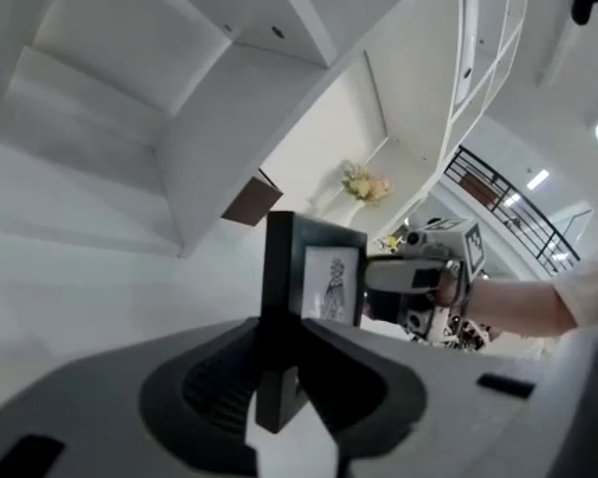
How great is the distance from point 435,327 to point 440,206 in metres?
4.995

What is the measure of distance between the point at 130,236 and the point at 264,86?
205 mm

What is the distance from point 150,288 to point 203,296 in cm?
5.6

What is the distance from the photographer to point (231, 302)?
231 mm

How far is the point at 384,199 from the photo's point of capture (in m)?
0.784

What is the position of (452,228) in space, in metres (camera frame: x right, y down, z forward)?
(0.188, -0.009, 0.228)

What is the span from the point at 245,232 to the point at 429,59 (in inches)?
19.82

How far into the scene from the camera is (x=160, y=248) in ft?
0.640

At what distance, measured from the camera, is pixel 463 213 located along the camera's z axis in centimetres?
368.9

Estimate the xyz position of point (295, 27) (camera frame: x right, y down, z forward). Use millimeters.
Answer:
(0, -162, 114)

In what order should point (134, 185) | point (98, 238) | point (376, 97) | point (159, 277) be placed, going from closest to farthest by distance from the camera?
point (98, 238), point (159, 277), point (134, 185), point (376, 97)

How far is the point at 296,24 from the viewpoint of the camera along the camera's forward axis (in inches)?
4.33

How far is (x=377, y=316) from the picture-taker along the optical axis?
0.846ft

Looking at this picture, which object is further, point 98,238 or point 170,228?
point 170,228

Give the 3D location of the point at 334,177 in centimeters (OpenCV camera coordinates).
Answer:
(13.8, -23.5, 77.3)

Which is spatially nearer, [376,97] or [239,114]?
[239,114]

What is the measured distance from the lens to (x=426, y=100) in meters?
0.413

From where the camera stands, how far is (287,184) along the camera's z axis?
0.628 metres

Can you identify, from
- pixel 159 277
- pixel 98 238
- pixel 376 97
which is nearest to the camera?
pixel 98 238

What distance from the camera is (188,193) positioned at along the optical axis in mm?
221

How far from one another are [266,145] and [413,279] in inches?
7.32

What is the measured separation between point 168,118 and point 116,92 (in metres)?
0.096

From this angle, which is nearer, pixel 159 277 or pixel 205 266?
pixel 159 277
